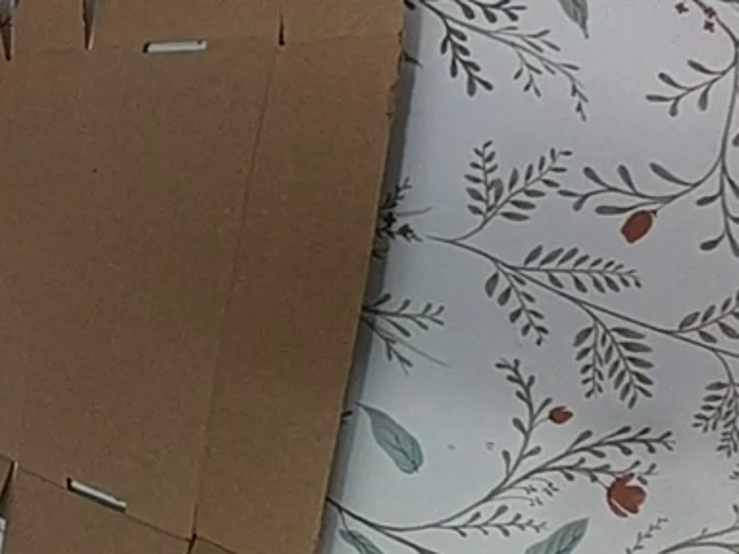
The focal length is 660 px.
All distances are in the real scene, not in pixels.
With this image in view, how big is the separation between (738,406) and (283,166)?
0.163 meters

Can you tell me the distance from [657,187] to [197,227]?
0.153 m

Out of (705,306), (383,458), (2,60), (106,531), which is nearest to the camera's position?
(705,306)

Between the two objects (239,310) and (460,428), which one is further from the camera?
(239,310)

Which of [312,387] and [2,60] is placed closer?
[312,387]

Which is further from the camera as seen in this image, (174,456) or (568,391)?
(174,456)

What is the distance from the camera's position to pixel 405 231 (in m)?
0.205

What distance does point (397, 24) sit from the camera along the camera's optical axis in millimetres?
196

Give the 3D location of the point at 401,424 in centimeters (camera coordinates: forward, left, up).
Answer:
(20.0, -1.0, -4.5)

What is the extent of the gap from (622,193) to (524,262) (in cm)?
3.7

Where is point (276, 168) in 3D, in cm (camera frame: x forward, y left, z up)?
(21.5, 3.1, 3.6)

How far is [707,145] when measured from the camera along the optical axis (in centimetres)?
18.2

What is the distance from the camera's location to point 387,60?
0.648 feet

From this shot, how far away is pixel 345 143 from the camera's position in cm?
20.4

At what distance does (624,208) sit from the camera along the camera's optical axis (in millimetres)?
188

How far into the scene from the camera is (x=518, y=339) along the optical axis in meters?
0.193

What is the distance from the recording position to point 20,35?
257mm

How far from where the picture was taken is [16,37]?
25.8cm

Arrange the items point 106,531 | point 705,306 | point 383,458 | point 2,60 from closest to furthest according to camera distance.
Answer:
point 705,306, point 383,458, point 106,531, point 2,60

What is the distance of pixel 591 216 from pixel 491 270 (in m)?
0.035

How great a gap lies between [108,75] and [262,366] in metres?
0.136

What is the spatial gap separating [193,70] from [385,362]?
129mm

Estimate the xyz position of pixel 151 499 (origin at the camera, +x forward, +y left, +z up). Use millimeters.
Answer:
(218, 77, -80)
